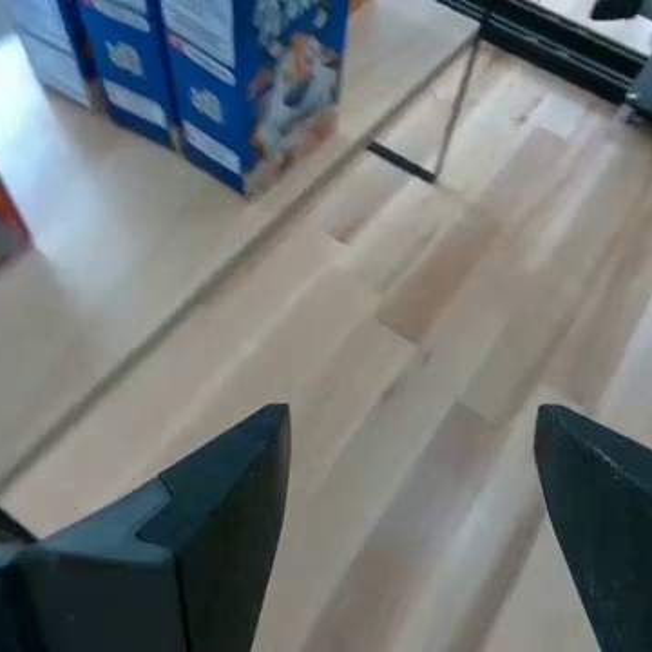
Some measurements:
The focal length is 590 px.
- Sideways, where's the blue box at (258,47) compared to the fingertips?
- left: 5.3 cm
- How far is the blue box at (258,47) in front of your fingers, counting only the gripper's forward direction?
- 15.2 cm
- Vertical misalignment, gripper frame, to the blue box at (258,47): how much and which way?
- up: 8.1 cm
